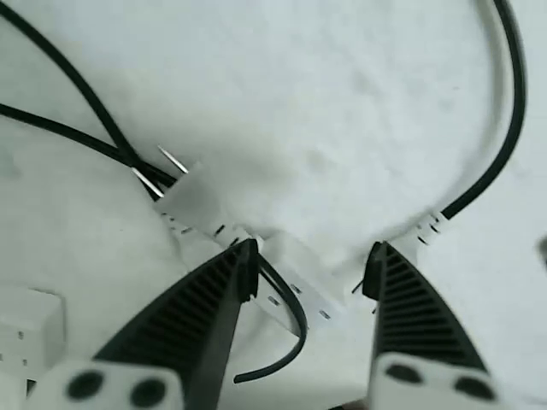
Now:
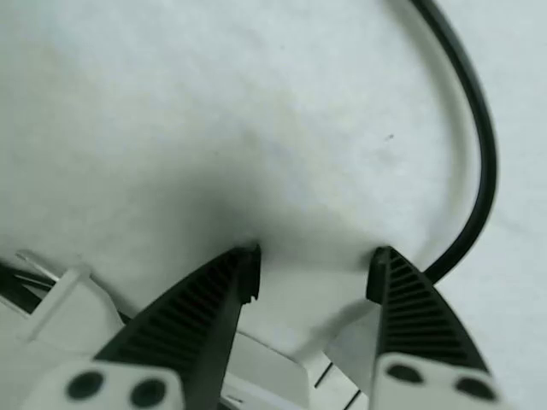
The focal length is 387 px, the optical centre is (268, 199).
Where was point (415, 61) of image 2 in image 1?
[476, 23]
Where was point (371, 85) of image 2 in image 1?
[444, 36]
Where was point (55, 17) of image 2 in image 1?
out of view
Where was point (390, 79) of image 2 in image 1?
[457, 33]
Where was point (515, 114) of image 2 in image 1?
[531, 71]
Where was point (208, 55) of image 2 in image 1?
out of view
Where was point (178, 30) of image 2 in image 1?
out of view
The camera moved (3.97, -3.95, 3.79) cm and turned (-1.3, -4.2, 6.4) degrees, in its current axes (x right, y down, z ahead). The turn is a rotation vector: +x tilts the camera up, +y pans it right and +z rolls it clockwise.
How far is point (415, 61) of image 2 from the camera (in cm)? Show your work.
Same point in image 1: (476, 23)
Lens distortion: small
With the camera's turn undone = (476, 23) rotated by (1.3, 4.2, -6.4) degrees = (494, -20)
Shift in y = -20 − 61 = -81 px
Pixels from centre = -20 − 199 = -219 px
Depth = (focal length × move down − pixels from centre × move ahead) / shift = (387 × (-3.95) − (-219) × 3.79) / (-81) = (-1528.65 − (-830.01)) / (-81) = -698.64 / (-81) = 8.6 cm
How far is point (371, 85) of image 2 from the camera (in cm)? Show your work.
Same point in image 1: (444, 36)
Lens distortion: small
With the camera's turn undone = (444, 36) rotated by (1.3, 4.2, -6.4) degrees = (461, -2)
Shift in x = 461 − 371 = 90 px
Pixels from centre = 461 − 268 = 193 px
Depth = (focal length × move right − pixels from centre × move ahead) / shift = (387 × 3.97 − 193 × 3.79) / 90 = (1536.39 − 731.47) / 90 = 804.92 / 90 = 8.9 cm
